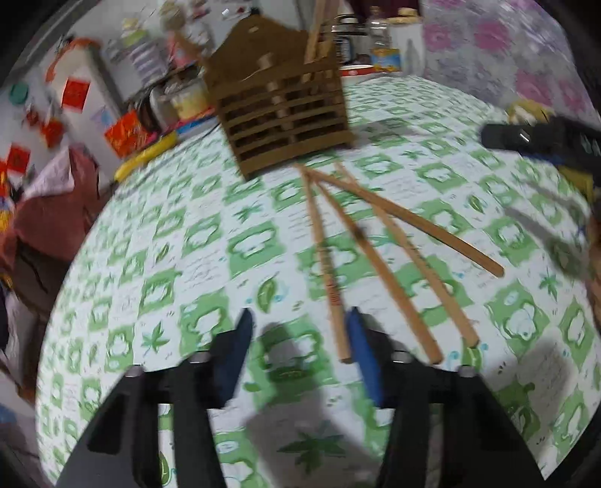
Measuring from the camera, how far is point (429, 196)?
0.17 meters

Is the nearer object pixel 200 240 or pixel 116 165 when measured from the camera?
pixel 200 240

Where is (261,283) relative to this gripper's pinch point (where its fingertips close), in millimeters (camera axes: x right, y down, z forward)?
(-27, -16, 22)

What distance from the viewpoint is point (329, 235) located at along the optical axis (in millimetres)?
168

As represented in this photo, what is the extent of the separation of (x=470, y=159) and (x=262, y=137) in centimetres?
23.7

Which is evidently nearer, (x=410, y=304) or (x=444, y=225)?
(x=410, y=304)

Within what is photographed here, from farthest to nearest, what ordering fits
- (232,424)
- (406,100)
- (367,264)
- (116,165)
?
(116,165), (406,100), (367,264), (232,424)

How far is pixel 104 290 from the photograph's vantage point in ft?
0.62

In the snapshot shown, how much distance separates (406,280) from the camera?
0.13 metres

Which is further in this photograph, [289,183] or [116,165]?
[116,165]

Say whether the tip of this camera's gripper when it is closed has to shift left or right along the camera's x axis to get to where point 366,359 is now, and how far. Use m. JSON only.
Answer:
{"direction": "right", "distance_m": 0.026}

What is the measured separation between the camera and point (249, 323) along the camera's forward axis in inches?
4.35

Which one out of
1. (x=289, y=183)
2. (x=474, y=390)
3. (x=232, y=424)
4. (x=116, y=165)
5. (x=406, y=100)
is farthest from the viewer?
(x=116, y=165)

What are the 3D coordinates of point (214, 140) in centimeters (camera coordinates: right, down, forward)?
(-17.5, -23.1, 40.1)

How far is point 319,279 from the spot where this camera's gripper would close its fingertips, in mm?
27

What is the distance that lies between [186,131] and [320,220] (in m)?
0.75

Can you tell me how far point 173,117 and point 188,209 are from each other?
0.88 meters

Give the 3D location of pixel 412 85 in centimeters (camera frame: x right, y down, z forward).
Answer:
(30.2, -46.4, 44.8)

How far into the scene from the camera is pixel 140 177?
43.3cm

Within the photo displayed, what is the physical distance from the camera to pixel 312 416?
9.2 cm

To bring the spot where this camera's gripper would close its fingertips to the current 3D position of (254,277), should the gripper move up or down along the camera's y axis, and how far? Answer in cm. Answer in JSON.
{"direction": "up", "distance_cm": 1.9}

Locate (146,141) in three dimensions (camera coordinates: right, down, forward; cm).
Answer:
(-126.0, -92.5, 139.2)

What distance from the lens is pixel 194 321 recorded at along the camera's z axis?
143 mm

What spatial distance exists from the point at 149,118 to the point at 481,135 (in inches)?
44.28

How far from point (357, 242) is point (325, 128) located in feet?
0.53

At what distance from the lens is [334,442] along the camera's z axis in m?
0.08

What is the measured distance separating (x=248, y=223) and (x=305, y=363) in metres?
0.13
